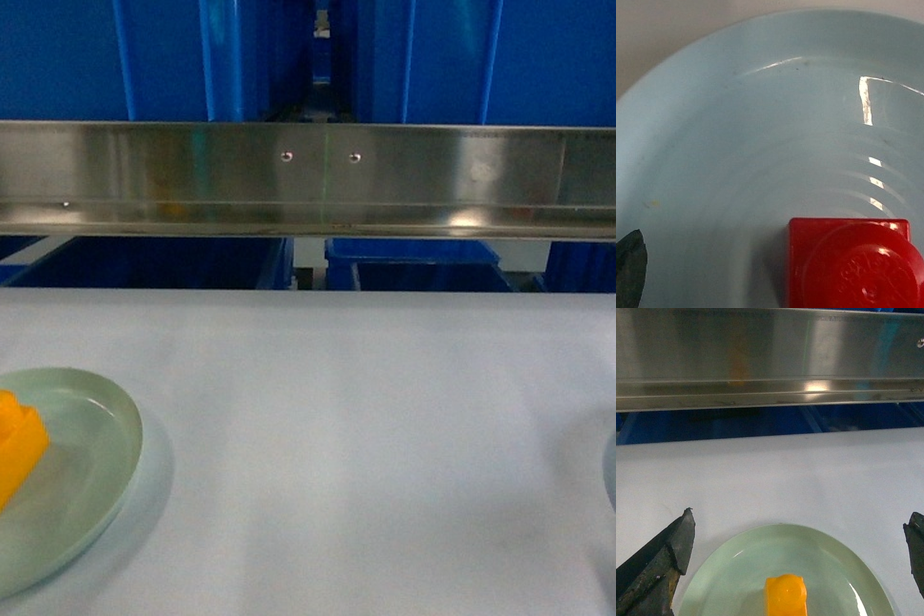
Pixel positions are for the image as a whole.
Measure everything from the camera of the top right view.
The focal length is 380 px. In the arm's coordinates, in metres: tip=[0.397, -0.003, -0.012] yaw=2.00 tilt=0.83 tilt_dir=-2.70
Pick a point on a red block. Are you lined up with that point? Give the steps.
Red block: at (858, 290)
Going straight down, the gripper lands at: (803, 244)
Gap right in the picture ≈ 0.009 m
Gap up in the picture ≈ -0.011 m
Picture right, in the arm's axes = (cos(yaw), sin(yaw)) = (cos(2.00), sin(2.00)) = (-0.416, 0.909)
Picture up, in the arm's axes = (-sin(yaw), cos(yaw)) = (-0.909, -0.416)
Move = gap right × picture right + gap up × picture up = 0.009 × (-0.416, 0.909) + (-0.011) × (-0.909, -0.416) = (0.006, 0.013) m
Goal = tip + move = (0.397, -0.003) + (0.006, 0.013) = (0.403, 0.010) m
Length of the move = √(0.006² + 0.013²) = 0.014 m
Lined up (within 0.02 m)? 0.014 < 0.02, so yes
